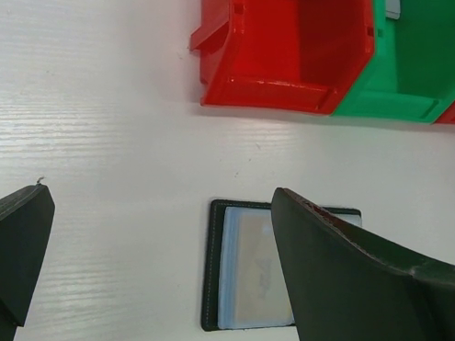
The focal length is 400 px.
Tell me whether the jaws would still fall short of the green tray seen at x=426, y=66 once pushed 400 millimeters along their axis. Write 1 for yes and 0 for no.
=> 0
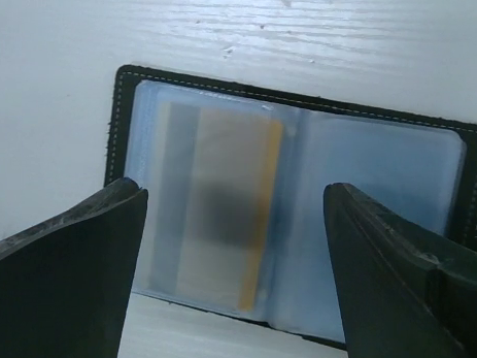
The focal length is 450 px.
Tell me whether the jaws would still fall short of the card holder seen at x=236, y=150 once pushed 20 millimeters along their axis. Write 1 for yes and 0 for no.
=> 1
